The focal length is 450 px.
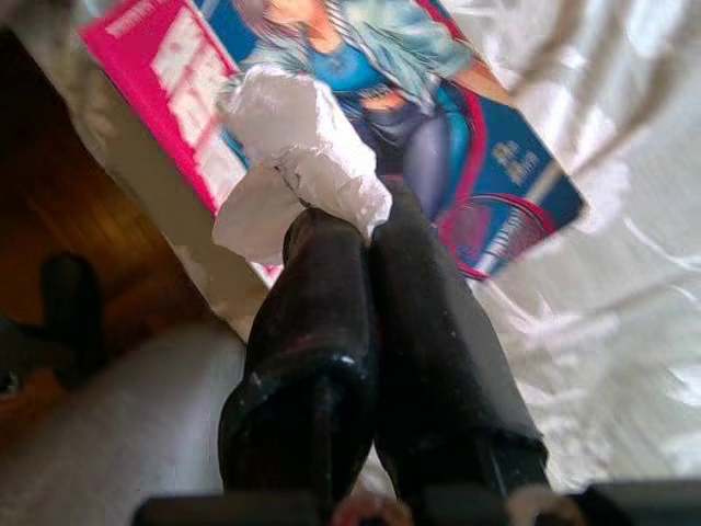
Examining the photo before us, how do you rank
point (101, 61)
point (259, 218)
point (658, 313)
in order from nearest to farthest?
point (259, 218) → point (101, 61) → point (658, 313)

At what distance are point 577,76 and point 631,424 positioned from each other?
19.8 cm

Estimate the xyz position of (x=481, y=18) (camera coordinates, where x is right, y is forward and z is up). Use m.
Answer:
(0.068, 0.220, 0.120)

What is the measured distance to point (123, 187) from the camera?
0.265 metres

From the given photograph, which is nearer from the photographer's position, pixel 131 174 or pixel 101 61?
pixel 101 61

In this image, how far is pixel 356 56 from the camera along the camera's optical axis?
0.212 m

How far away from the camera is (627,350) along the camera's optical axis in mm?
249

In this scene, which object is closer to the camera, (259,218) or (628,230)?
(259,218)

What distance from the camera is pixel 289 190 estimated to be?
0.280ft

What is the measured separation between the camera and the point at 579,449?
9.97 inches

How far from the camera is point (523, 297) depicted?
241 millimetres

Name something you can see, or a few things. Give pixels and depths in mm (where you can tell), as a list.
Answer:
- magazine (438,119): 214 mm
- crumpled white tissue (295,143)

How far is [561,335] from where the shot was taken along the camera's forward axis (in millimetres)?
246

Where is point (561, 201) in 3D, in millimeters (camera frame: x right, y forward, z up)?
(106, 216, 28)

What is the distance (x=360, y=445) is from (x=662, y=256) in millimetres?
251

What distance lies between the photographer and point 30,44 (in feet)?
0.777

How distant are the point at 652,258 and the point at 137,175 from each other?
0.965 ft

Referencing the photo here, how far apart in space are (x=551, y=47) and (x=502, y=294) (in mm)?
131
